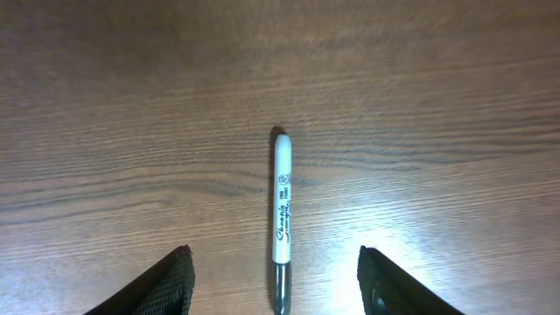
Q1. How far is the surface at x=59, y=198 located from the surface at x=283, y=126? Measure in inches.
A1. 6.1 in.

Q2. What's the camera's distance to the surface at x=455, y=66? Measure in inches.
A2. 7.2 in.

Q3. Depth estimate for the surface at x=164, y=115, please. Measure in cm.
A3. 17.9 cm.

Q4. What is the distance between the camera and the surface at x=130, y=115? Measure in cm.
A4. 17.8 cm.

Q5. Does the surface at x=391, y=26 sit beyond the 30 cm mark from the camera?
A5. Nope.

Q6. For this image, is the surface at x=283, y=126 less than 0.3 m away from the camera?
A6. Yep.

